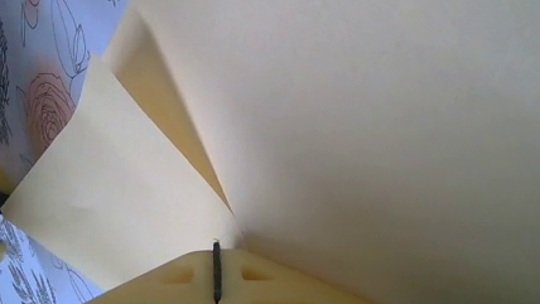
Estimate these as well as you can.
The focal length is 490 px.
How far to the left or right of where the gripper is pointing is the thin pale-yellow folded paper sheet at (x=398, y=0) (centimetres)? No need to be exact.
Approximately 2cm to the right.
